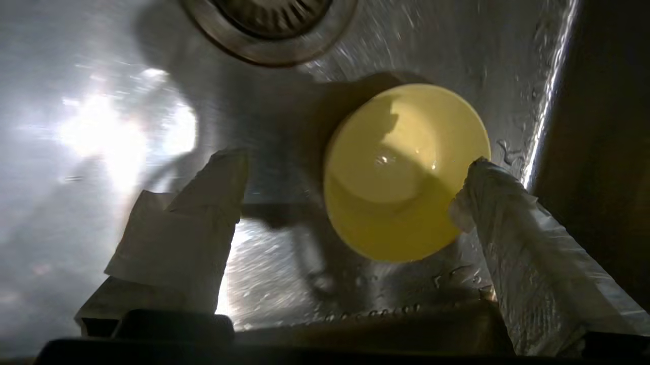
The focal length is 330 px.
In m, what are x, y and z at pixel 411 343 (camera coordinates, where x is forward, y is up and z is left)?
(0.297, -0.146, -0.077)

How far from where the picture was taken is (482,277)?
1.063 ft

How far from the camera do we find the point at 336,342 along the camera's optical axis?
0.290 metres

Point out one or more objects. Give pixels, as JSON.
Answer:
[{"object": "small yellow-green bowl", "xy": [404, 170]}]

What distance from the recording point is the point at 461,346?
0.995ft

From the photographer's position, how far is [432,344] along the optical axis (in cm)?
29.7

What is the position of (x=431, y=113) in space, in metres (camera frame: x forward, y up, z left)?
(0.240, 0.052, -0.077)

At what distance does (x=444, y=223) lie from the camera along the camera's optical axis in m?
0.263

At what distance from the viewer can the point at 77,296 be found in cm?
22.7

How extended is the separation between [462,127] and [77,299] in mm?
301

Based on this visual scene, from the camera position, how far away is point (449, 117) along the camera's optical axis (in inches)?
9.37

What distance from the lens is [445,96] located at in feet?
0.733
